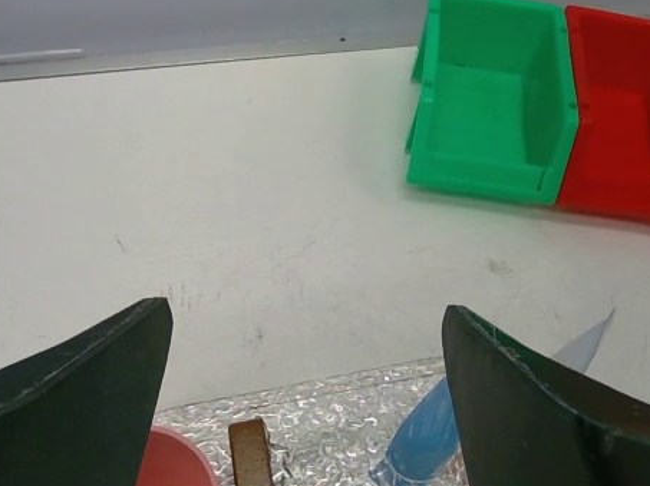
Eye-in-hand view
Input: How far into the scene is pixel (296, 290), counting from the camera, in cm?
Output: 42.4
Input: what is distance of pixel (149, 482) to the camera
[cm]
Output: 32.3
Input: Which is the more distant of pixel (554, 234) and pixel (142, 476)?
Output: pixel (554, 234)
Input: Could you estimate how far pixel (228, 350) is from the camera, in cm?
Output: 39.6
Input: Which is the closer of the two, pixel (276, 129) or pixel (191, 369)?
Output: pixel (191, 369)
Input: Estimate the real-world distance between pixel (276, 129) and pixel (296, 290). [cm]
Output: 16.1
